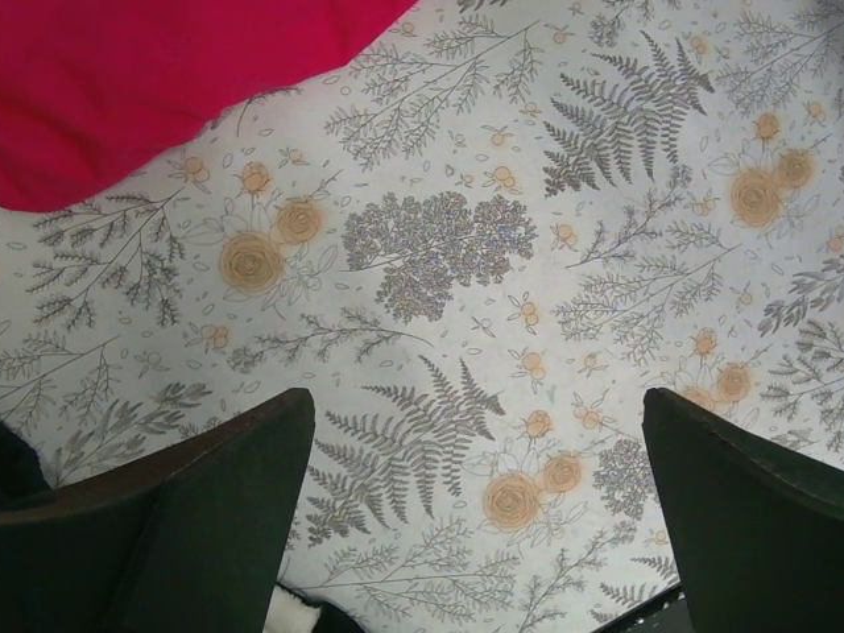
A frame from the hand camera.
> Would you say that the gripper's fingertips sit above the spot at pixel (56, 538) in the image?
Yes.
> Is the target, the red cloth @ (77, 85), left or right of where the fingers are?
Left.
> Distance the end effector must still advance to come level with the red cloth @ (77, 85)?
22 centimetres.
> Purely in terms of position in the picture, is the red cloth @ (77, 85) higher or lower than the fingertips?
Higher.
